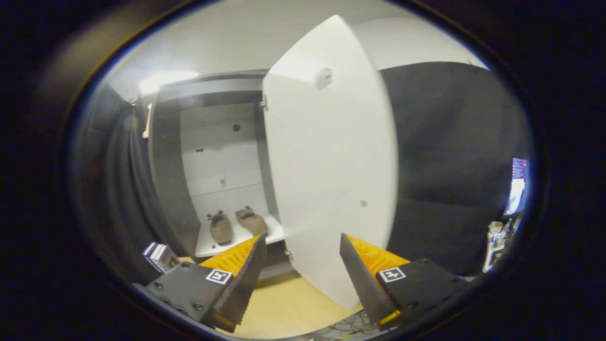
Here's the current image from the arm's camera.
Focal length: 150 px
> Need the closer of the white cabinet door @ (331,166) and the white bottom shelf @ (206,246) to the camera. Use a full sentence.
Between the white cabinet door @ (331,166) and the white bottom shelf @ (206,246), the one that comes first in depth is the white cabinet door.
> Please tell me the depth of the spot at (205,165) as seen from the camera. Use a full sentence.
Seen from the camera, the spot at (205,165) lies at a depth of 60.3 cm.
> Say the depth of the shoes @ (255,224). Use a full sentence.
The shoes @ (255,224) is at a depth of 51.6 cm.
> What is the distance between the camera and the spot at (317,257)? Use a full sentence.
The spot at (317,257) has a depth from the camera of 36.5 cm.
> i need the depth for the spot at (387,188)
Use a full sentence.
The spot at (387,188) has a depth from the camera of 17.8 cm.
